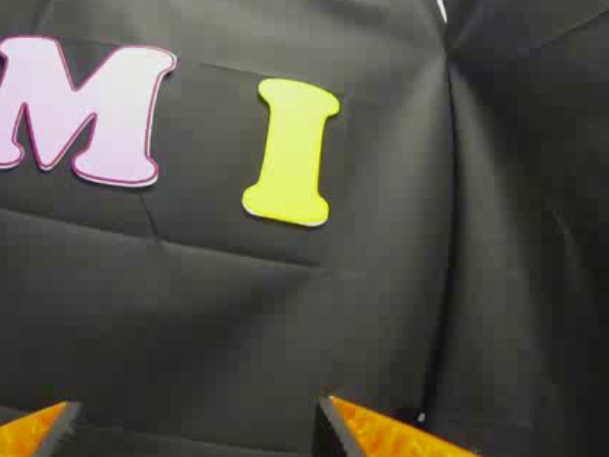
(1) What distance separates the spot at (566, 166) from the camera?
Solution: ~0.918 metres.
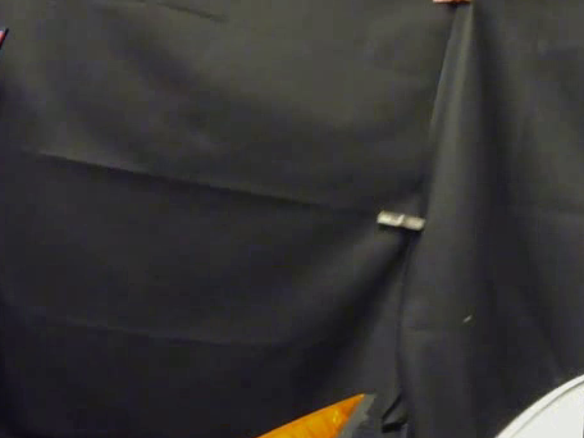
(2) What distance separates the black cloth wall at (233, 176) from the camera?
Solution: ~0.952 metres.
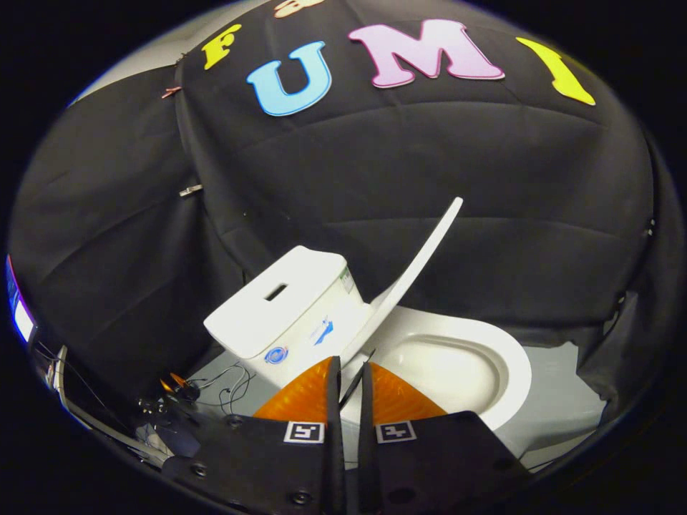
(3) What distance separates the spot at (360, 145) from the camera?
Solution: ~0.630 metres.
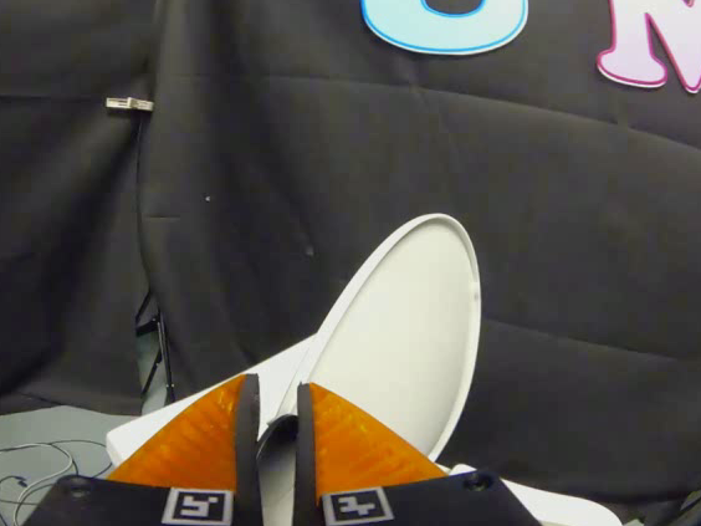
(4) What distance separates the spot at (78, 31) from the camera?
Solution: ~0.603 metres.
